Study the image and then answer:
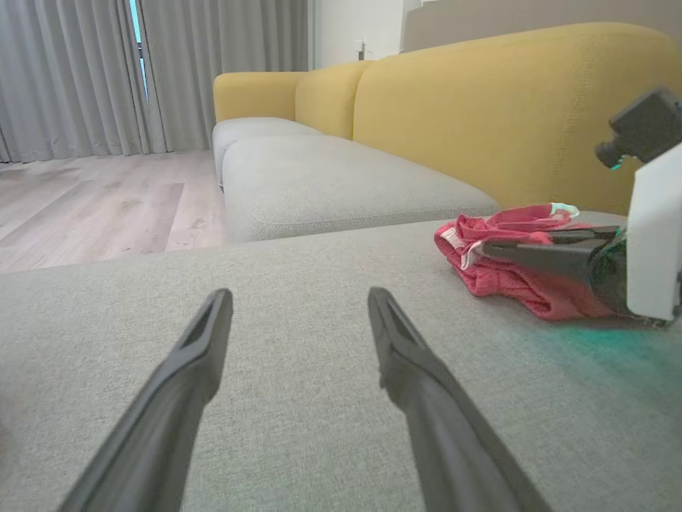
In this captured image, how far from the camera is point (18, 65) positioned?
2572 mm

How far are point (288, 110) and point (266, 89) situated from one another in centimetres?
20.9

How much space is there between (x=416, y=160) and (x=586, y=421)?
1.03m

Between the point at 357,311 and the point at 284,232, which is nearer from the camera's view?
the point at 357,311

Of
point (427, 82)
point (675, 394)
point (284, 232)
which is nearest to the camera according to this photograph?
point (675, 394)

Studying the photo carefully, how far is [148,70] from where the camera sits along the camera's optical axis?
9.678 feet

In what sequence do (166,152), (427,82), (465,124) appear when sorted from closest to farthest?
(465,124) → (427,82) → (166,152)

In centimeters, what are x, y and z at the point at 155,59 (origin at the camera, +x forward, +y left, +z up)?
(293.9, 163.5, 175.3)

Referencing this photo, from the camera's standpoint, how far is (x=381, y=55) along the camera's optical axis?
2.00 metres

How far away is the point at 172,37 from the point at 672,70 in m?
3.43

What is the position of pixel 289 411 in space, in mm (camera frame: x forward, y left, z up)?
(199, 30, -92)

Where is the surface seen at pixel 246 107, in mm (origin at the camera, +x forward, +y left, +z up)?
(2562, 706, 1111)

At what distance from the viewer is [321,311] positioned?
11.27 inches

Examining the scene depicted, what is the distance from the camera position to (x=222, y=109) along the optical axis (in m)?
2.56

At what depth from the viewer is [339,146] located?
1243 mm

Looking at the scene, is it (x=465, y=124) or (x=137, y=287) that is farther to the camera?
(x=465, y=124)

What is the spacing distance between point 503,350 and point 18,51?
4014mm

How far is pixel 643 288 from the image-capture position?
7.47 inches

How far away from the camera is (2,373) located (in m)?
0.20

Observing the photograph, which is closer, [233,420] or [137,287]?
[233,420]

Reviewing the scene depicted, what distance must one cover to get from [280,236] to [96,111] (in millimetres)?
3357

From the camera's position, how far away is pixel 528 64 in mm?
765

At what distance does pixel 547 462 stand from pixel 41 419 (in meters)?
0.29
